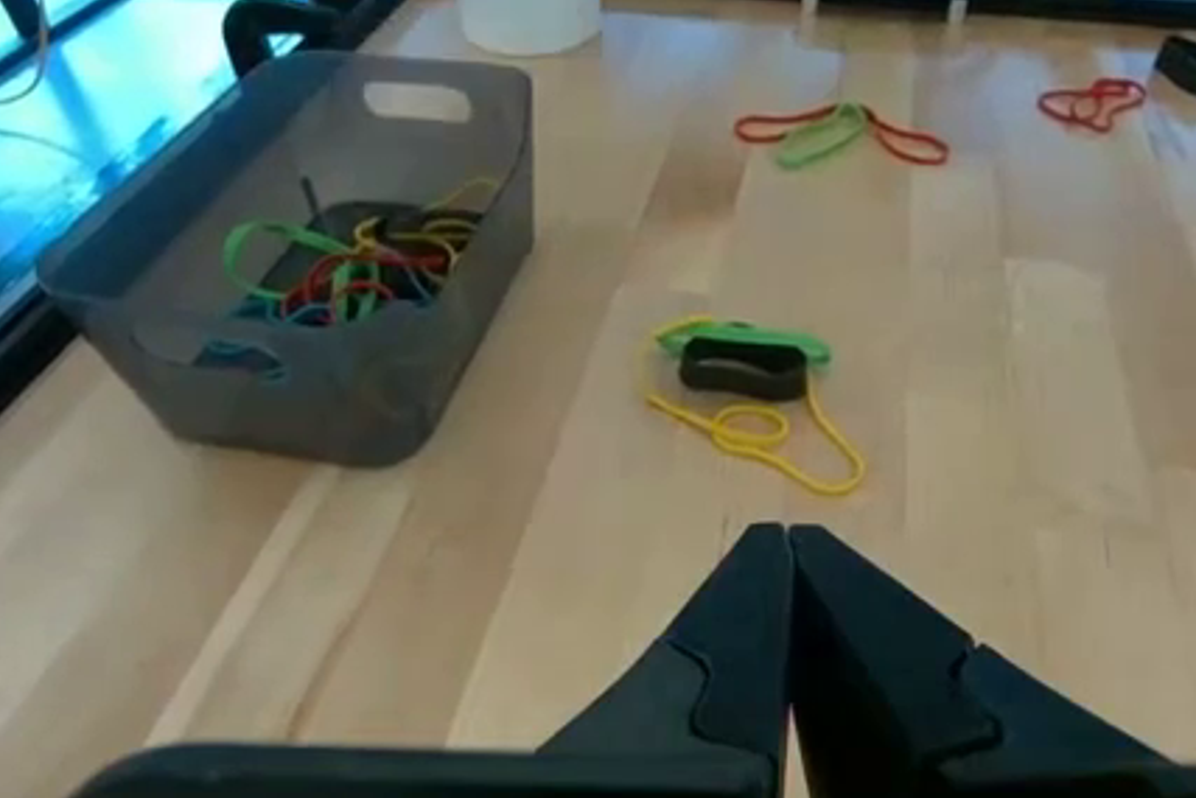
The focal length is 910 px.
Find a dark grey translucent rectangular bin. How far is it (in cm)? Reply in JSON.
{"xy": [340, 387], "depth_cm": 32.6}
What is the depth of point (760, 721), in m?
0.062
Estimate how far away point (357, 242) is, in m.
0.459
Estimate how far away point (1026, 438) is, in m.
0.376
